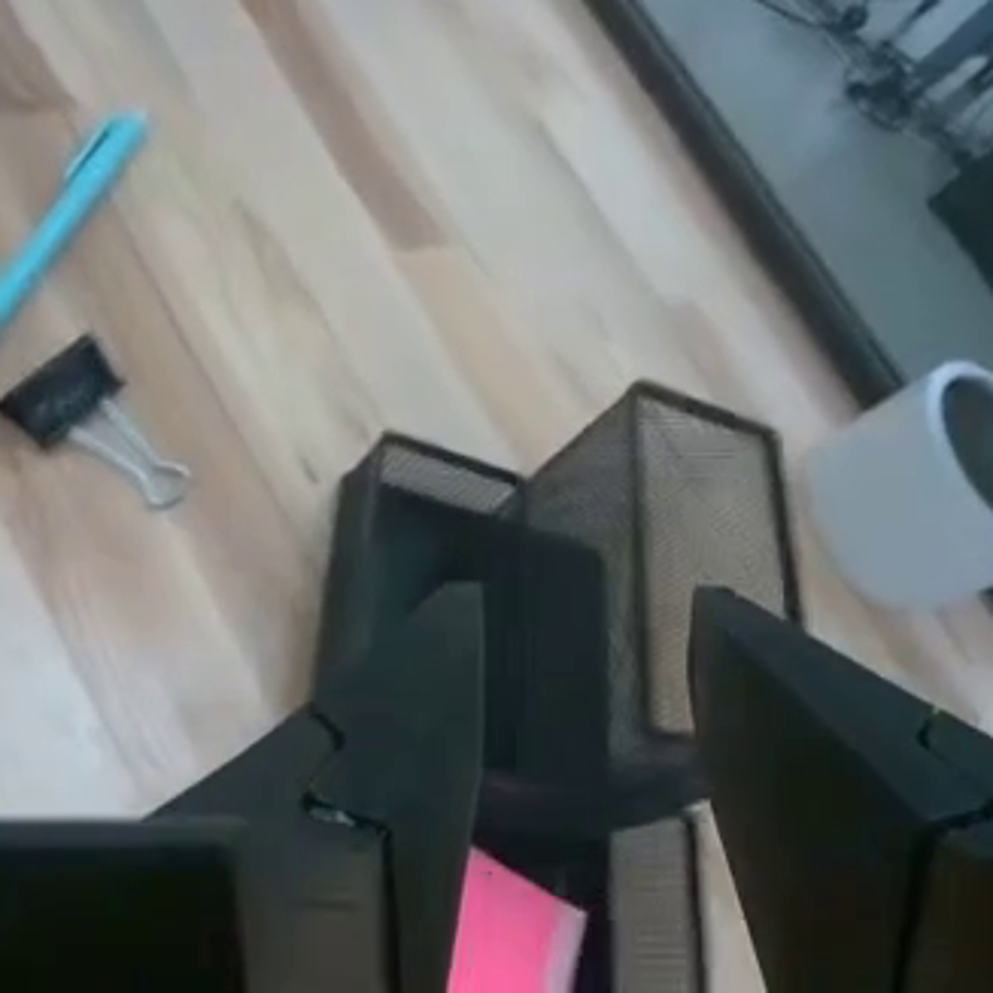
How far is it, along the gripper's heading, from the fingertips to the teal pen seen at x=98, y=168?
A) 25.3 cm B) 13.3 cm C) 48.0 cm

A

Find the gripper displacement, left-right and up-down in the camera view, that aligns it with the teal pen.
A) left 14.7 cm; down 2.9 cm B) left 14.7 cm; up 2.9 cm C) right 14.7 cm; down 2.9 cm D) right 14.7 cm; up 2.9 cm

B

